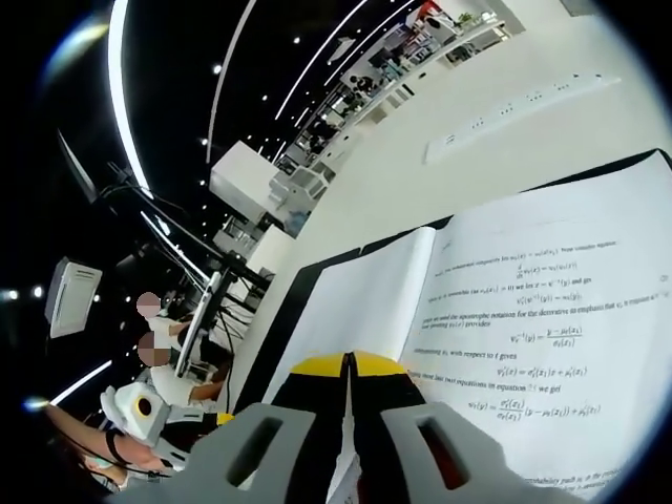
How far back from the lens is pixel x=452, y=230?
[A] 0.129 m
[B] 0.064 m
[A]
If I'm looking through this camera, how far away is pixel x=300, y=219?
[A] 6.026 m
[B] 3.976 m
[B]
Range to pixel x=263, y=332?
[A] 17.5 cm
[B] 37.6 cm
[B]
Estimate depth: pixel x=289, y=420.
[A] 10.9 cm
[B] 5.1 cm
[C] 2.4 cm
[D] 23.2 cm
[B]
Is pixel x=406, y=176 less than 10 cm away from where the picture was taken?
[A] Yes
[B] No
[B]
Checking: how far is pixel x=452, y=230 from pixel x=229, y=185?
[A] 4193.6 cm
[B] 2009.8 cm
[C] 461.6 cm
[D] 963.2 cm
[C]
